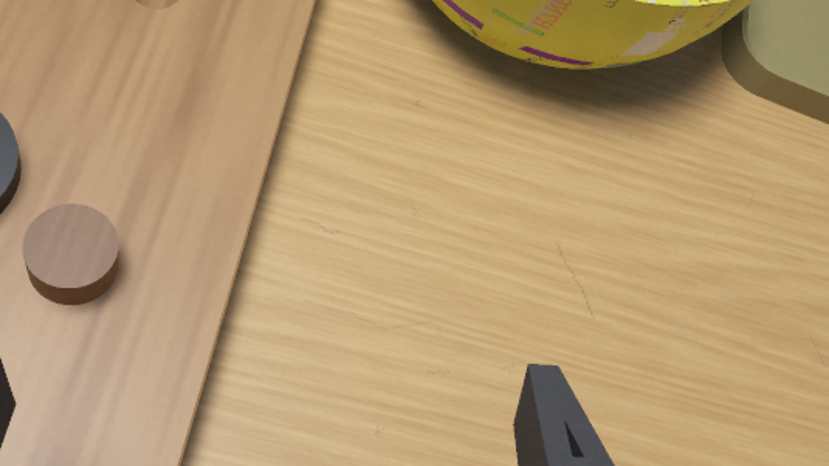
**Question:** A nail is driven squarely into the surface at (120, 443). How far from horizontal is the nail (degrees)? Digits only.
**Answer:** 90

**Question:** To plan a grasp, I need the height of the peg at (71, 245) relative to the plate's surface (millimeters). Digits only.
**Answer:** 10

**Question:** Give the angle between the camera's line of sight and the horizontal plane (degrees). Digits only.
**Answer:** 60

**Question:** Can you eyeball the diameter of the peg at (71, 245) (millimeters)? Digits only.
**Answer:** 18

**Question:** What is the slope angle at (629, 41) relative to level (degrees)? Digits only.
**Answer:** 83

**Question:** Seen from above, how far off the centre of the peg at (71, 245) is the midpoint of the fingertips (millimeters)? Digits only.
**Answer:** 50

